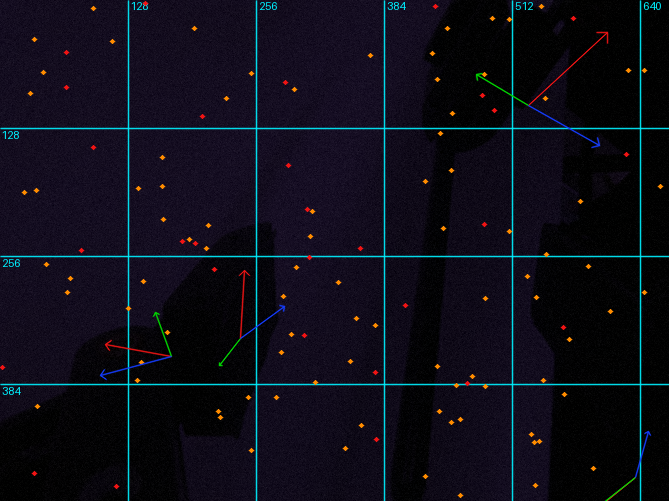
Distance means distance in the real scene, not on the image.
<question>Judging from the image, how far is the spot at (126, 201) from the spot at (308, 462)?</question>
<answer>10.9 cm</answer>
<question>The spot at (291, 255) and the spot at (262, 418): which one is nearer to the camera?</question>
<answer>the spot at (262, 418)</answer>
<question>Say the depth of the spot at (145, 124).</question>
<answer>17.9 cm</answer>
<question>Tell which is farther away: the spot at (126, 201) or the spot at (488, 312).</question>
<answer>the spot at (488, 312)</answer>
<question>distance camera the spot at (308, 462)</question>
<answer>15.0 cm</answer>
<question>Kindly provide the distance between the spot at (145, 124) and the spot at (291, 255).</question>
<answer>7.6 cm</answer>
